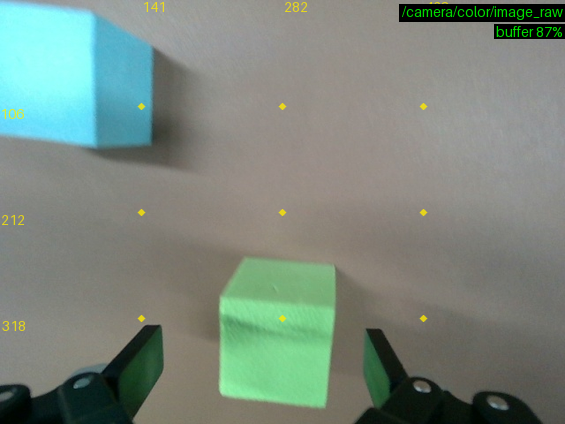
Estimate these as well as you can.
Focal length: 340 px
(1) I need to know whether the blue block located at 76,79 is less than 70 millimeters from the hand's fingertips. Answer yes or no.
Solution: No.
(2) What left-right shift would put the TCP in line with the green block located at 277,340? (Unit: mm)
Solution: 6 right
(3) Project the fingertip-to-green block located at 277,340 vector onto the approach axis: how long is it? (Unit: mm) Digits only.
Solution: 10
